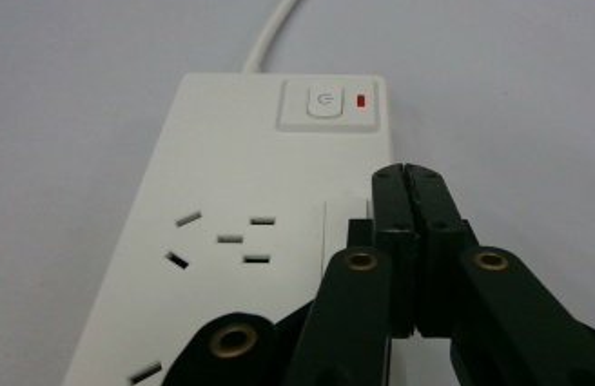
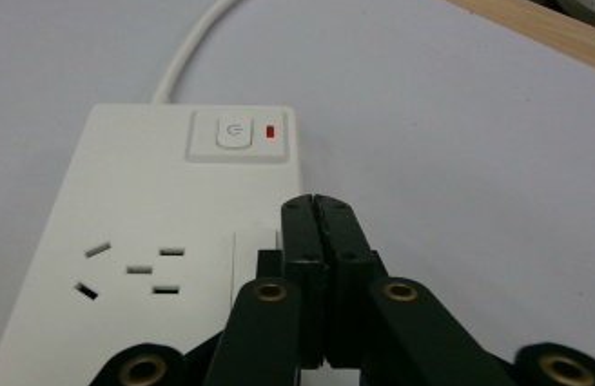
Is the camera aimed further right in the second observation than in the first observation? yes
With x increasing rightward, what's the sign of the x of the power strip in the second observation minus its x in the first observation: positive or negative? negative
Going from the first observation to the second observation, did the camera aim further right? yes
